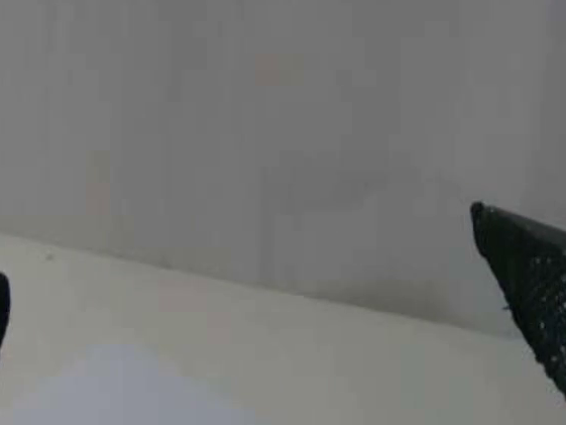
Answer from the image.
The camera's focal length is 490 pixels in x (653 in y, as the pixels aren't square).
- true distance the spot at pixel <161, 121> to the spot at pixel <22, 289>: 19 cm
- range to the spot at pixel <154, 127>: 49 cm
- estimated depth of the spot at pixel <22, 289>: 47 cm
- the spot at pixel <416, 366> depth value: 43 cm
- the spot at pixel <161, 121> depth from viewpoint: 48 cm
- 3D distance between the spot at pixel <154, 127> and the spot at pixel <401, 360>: 28 cm
